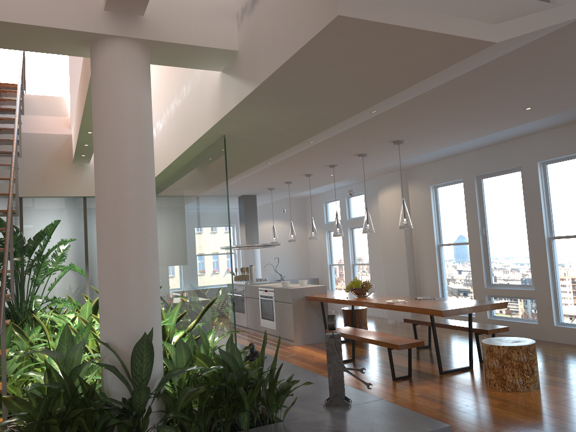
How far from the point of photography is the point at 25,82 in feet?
20.8

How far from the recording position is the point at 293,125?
3.64 meters

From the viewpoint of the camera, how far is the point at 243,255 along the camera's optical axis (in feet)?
39.8

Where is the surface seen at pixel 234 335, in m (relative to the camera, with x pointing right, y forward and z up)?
(-0.39, 3.66, -0.88)

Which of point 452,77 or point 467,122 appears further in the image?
point 467,122

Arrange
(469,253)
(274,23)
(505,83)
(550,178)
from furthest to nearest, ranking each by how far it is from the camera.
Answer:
(469,253)
(550,178)
(505,83)
(274,23)

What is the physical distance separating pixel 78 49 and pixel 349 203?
8.37m

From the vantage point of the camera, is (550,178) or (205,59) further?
(550,178)

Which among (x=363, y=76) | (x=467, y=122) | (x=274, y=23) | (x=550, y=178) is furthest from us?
(x=550, y=178)

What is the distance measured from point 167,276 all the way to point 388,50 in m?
4.07

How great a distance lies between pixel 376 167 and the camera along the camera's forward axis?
24.0ft

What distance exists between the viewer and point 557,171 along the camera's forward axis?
6.42 metres

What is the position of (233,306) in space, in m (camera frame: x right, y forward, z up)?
(-0.40, 3.67, -0.67)

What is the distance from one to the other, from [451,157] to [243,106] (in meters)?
5.64

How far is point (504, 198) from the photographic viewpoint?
23.4 feet

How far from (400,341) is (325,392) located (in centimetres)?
186

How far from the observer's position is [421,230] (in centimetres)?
863

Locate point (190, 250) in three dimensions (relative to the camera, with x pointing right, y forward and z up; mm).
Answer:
(-929, 4747, -324)

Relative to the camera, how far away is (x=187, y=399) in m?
2.65

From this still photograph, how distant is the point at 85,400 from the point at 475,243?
6.36 metres

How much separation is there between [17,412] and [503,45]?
3.09 m

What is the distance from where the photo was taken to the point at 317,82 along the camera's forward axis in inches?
108

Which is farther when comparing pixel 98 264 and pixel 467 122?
pixel 467 122
